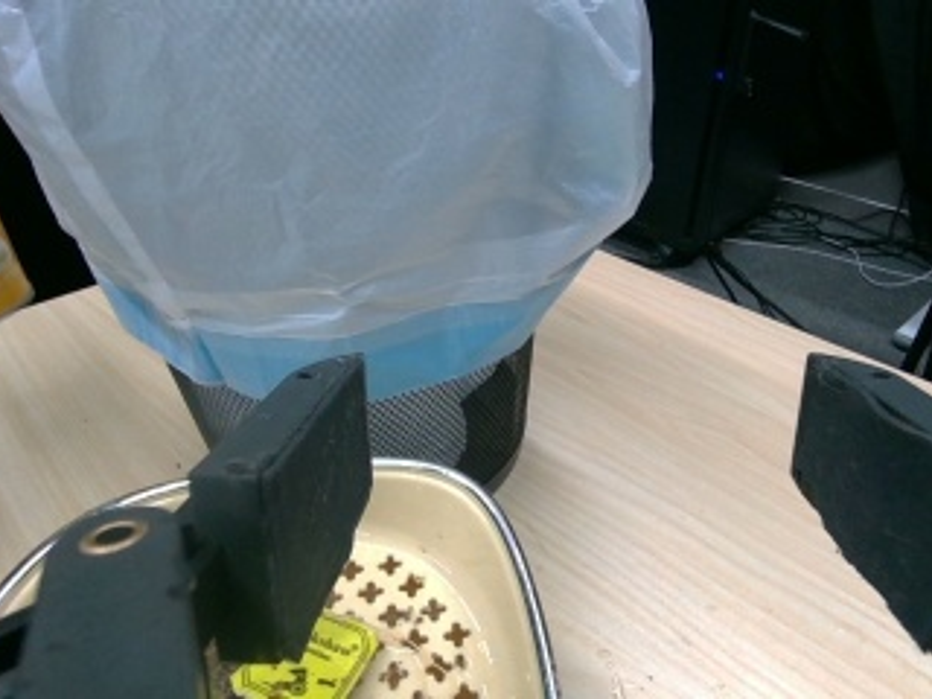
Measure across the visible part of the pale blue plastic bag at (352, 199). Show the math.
True span ≈ 19.8 cm
Opposite edges: (50, 199), (639, 199)
Span in the image = 639 - 50 = 589 px
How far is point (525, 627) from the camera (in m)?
0.164
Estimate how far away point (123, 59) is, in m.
0.166
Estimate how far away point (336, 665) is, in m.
0.174
